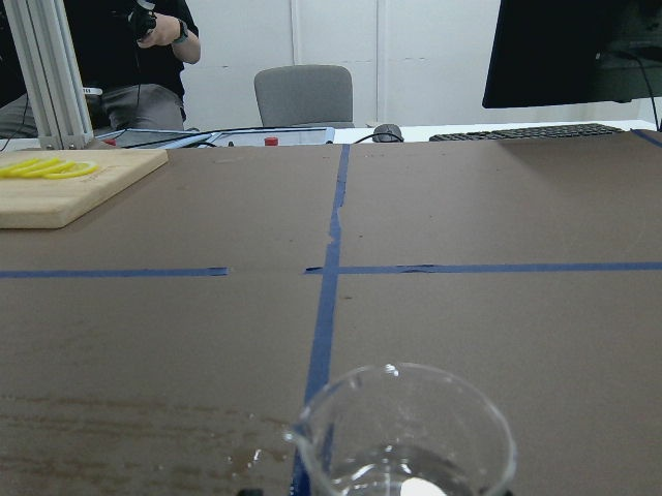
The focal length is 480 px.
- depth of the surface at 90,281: 323 millimetres
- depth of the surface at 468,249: 350 millimetres
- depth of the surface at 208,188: 511 millimetres
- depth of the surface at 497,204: 437 millimetres
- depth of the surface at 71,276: 330 millimetres
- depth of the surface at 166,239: 387 millimetres
